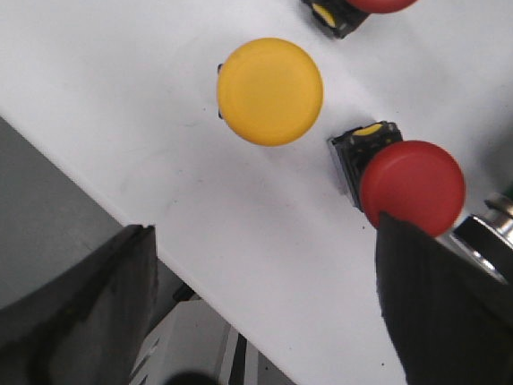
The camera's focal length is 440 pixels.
range to the yellow button near (269, 84) - 0.155 metres
the yellow button near (269, 84) width across - 0.037 metres
